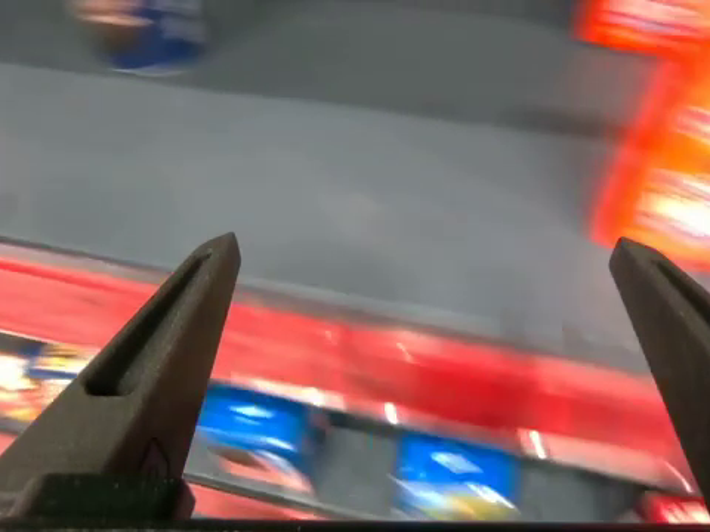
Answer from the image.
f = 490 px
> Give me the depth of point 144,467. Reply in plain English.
From the lens, point 144,467 is about 7.6 centimeters away.
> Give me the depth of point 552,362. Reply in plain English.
From the lens, point 552,362 is about 19.1 centimeters away.
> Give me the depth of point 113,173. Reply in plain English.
From the lens, point 113,173 is about 27.1 centimeters away.
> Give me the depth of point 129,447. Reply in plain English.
From the lens, point 129,447 is about 7.2 centimeters away.
